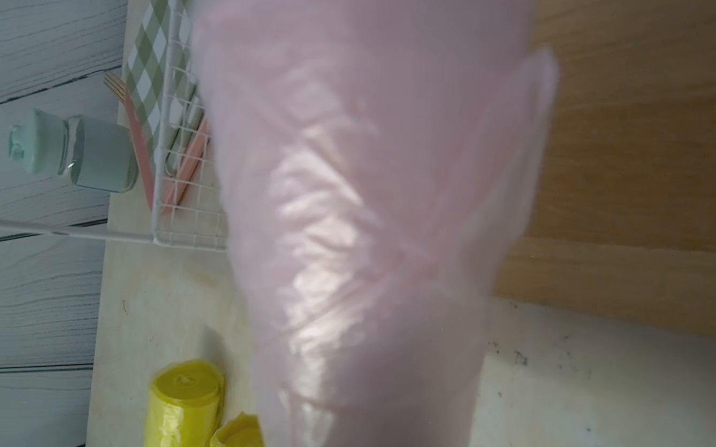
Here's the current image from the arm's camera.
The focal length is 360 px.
Question: Which is the closer of the two, the spot at pixel column 156, row 339 or the spot at pixel column 622, row 424?
1: the spot at pixel column 156, row 339
2: the spot at pixel column 622, row 424
Answer: 2: the spot at pixel column 622, row 424

Question: Which would the camera see as farther away: the spot at pixel column 535, row 321 or the spot at pixel column 362, row 36?
1: the spot at pixel column 362, row 36
2: the spot at pixel column 535, row 321
Answer: 2: the spot at pixel column 535, row 321

Question: What distance separates the spot at pixel column 659, row 185 from the camera?
1: 10.9 centimetres
2: 5.3 centimetres
3: 22.1 centimetres
Answer: 1: 10.9 centimetres

Question: How far into the scene is the spot at pixel column 601, row 124, counting from the camera?
1: 25.3 centimetres
2: 12.2 centimetres
Answer: 2: 12.2 centimetres

Question: What distance is the spot at pixel column 611, row 106 from the camera at?
1: 19.1 centimetres
2: 12.0 centimetres
3: 7.5 centimetres
Answer: 2: 12.0 centimetres

Question: How far off is the spot at pixel column 156, row 339 from the spot at pixel column 601, row 124?
1: 210.1 centimetres
2: 43.7 centimetres
3: 19.9 centimetres
4: 95.8 centimetres
Answer: 2: 43.7 centimetres

